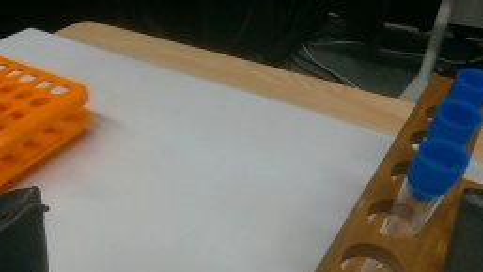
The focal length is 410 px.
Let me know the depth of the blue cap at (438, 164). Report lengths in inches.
5.5 in.
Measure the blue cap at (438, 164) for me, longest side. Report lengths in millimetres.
22 mm.
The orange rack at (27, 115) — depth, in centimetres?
32.4 cm.
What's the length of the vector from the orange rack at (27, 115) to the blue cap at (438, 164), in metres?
0.291 m.
